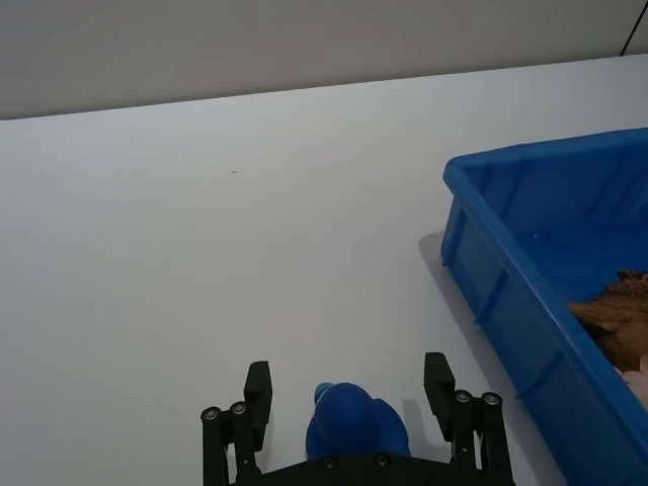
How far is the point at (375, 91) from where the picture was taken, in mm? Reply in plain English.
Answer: Seen from the camera, the point at (375, 91) lies at a depth of 429 millimeters.
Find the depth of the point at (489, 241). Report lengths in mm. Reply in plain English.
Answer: Measured from the camera, the point at (489, 241) is 185 millimeters away.
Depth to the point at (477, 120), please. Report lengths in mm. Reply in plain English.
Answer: The range from the camera to the point at (477, 120) is 390 millimeters.
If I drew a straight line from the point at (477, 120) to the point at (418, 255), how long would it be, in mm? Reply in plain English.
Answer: In the real scene, the point at (477, 120) and the point at (418, 255) are separated by 194 millimeters, point to point.
